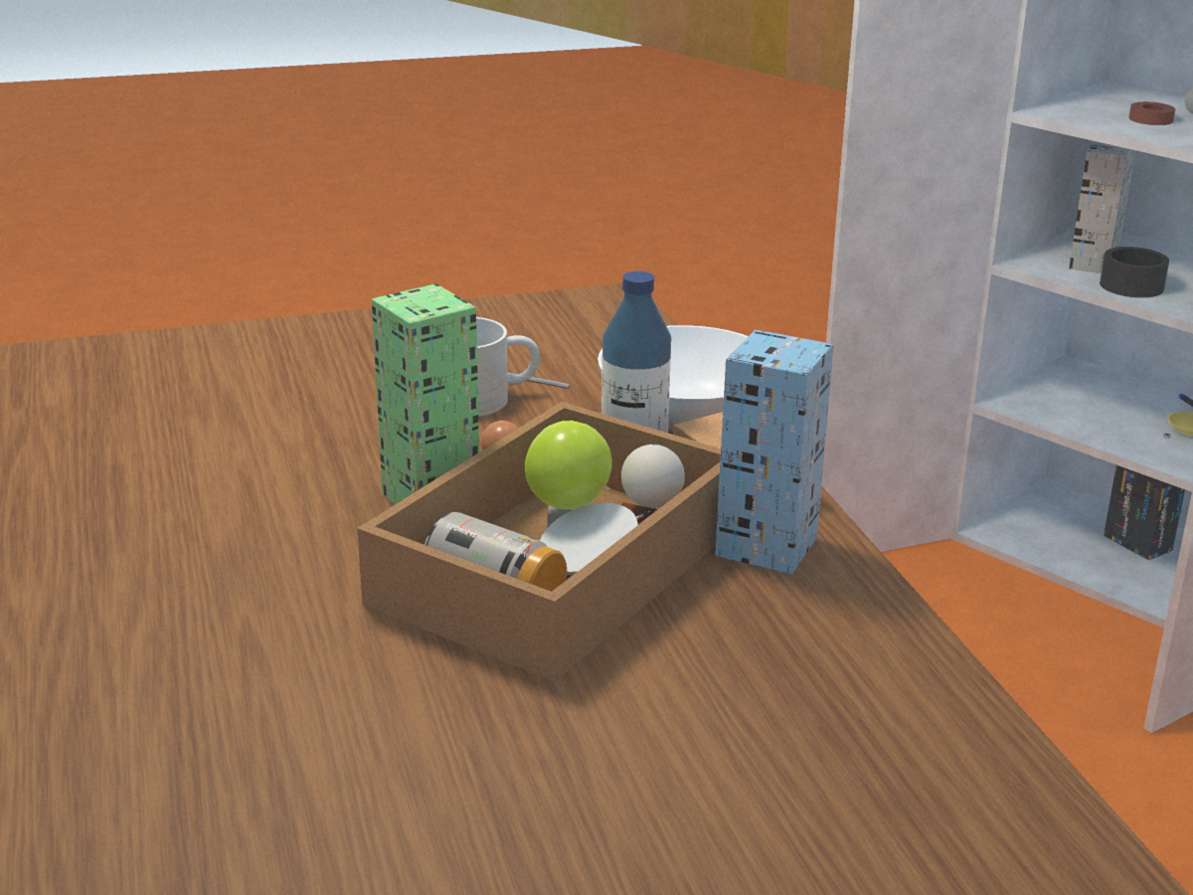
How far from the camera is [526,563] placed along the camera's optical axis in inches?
51.61

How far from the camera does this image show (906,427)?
2627 mm

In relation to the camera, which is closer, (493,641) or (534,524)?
(493,641)

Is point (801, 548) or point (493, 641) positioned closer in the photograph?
point (493, 641)

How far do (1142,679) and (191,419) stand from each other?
4.907ft

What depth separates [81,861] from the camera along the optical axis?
1071mm

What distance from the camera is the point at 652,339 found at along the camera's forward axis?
150.3 centimetres

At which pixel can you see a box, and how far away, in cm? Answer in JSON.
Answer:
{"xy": [425, 386], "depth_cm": 142.7}

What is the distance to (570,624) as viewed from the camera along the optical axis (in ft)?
4.130

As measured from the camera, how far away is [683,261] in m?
3.997

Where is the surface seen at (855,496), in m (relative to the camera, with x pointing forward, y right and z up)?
(2.652, 0.431, -0.082)

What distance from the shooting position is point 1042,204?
2593 millimetres

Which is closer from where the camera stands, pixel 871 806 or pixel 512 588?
pixel 871 806

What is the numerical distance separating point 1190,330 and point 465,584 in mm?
1467

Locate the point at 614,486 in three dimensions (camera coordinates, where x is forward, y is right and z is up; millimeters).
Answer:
(1539, 18, -38)

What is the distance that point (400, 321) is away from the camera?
4.613 feet

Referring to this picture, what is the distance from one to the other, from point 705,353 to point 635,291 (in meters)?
0.271

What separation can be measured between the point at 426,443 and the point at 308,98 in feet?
13.604
